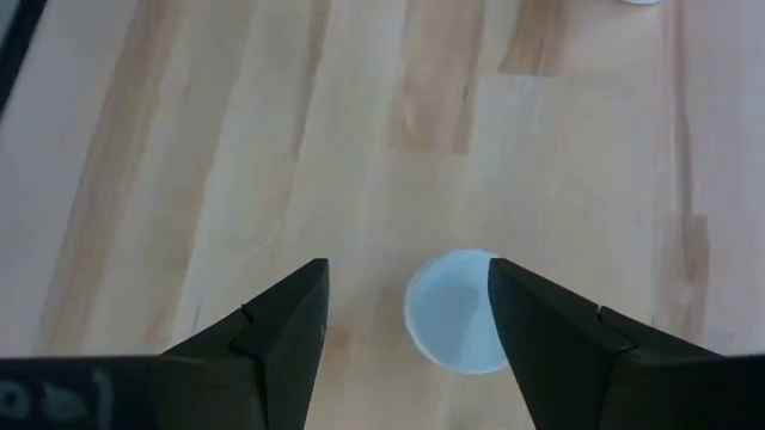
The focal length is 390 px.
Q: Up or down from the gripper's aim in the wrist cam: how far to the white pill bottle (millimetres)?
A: 10 mm down
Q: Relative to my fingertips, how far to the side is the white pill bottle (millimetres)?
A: 10 mm to the right
